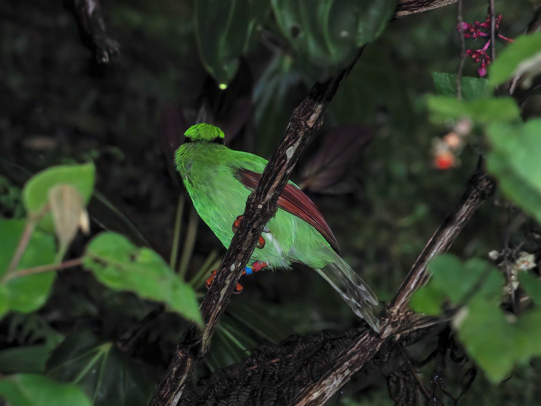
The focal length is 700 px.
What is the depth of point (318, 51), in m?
0.62
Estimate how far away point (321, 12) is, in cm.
62.7
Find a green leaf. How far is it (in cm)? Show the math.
Position in the image: (139, 273)
Endpoints: (88, 244), (202, 321)
Size in pixels = √((202 − 88)² + (321 − 244)²) = 138 px
Physical size ≈ 9.0 cm
Depth = focal length × physical size / size in pixels = 700 × 9.0 / 138 = 45.7 cm
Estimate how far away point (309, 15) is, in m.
0.63
